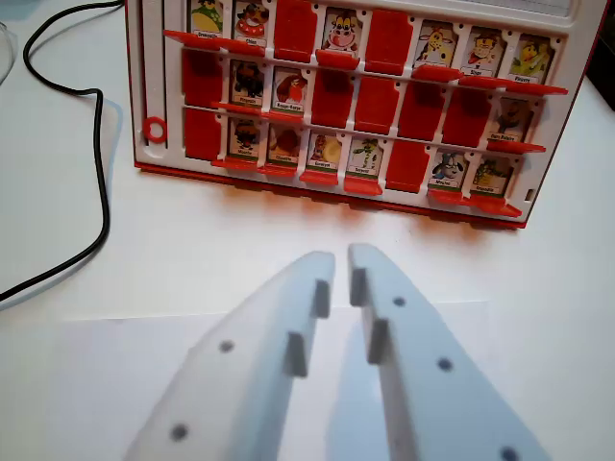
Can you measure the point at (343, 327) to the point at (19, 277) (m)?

0.22

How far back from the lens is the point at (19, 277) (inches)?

9

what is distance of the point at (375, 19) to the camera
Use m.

0.21

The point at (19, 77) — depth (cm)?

32

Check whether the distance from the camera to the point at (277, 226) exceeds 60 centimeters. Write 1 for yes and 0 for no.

0

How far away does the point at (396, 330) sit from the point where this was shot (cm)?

7

